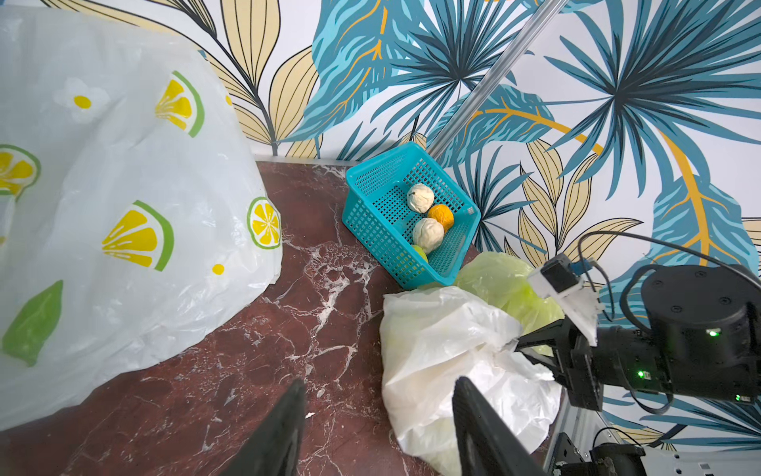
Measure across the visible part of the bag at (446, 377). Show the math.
Real size ≈ 19.8 cm
Edges: (383, 398), (520, 353)
Size in pixels = √((520 − 383)² + (398 − 353)²) = 144 px
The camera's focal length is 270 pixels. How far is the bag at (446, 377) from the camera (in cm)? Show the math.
Depth = focal length × real size / size in pixels = 270 × 19.8 / 144 = 37.1 cm
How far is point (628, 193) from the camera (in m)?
0.605
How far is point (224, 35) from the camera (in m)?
0.364
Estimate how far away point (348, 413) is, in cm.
35.5
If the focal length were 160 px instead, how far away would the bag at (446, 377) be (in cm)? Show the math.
Depth = focal length × real size / size in pixels = 160 × 19.8 / 144 = 22.0 cm
